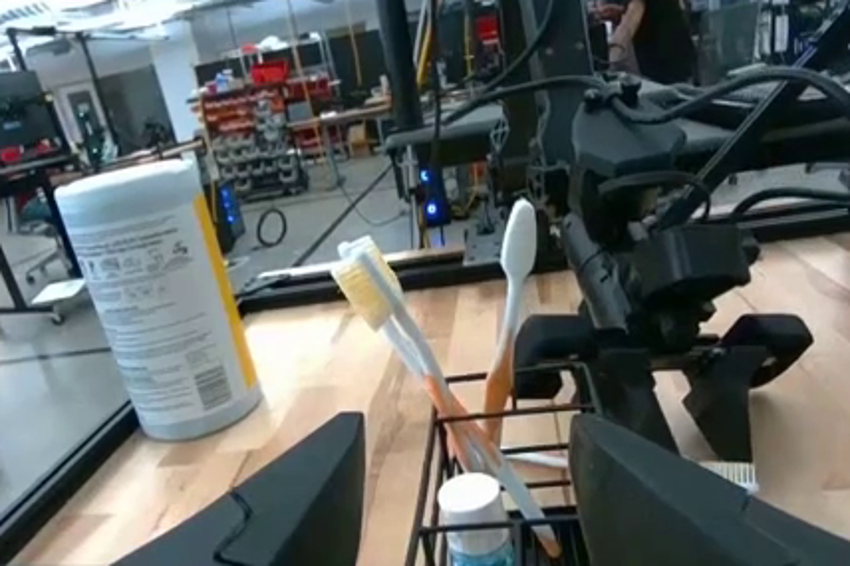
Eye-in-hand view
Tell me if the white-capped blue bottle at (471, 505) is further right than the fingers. yes
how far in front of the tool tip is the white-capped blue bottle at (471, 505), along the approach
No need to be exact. 10 cm
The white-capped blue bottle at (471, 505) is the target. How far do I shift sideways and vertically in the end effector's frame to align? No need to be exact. 1 cm right and 8 cm down
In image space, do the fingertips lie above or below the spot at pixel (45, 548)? above
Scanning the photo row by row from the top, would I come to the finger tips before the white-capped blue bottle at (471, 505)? yes
